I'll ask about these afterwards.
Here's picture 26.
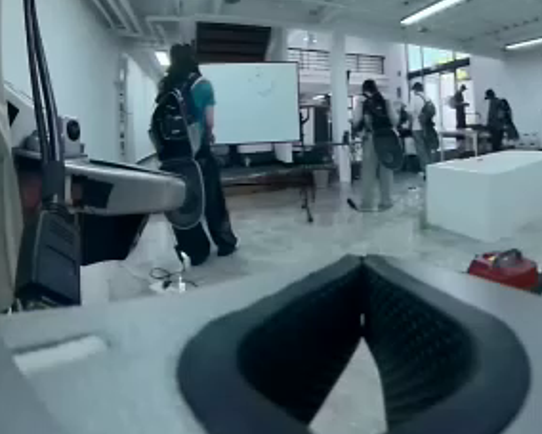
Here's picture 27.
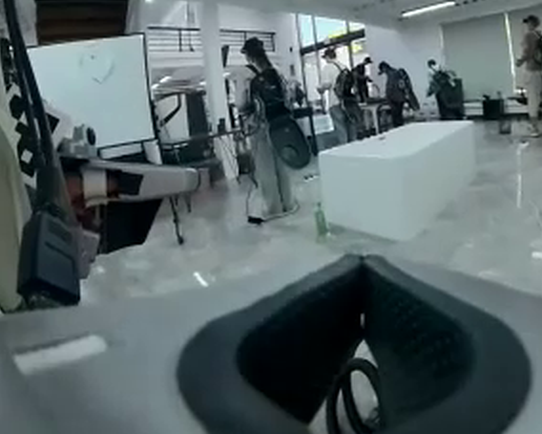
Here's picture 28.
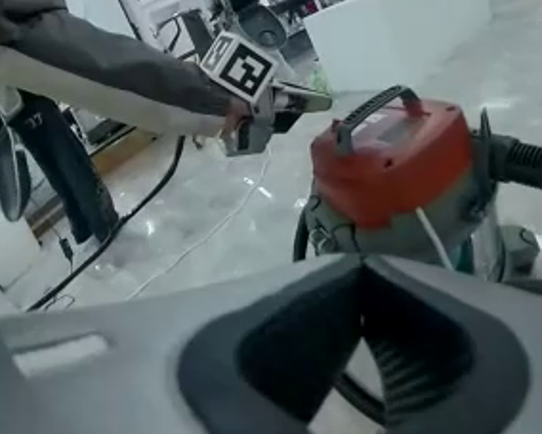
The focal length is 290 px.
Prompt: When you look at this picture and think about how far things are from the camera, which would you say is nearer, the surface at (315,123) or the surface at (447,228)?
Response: surface at (447,228)

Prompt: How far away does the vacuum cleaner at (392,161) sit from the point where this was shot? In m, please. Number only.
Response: 0.30

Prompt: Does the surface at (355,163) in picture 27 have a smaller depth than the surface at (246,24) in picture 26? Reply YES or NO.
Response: YES

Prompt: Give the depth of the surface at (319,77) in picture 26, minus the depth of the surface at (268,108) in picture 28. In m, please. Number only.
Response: 4.39

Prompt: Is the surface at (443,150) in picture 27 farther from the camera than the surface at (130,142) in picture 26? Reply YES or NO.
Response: NO

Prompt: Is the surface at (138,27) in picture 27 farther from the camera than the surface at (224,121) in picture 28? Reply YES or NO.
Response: YES

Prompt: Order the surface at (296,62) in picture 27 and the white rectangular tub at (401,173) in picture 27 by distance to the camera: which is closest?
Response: white rectangular tub at (401,173) in picture 27

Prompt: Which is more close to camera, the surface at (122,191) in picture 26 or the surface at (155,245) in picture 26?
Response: surface at (122,191) in picture 26

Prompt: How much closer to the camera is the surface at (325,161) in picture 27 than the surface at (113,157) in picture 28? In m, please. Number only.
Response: 1.54

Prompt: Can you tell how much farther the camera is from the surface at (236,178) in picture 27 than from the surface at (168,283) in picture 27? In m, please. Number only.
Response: 2.29

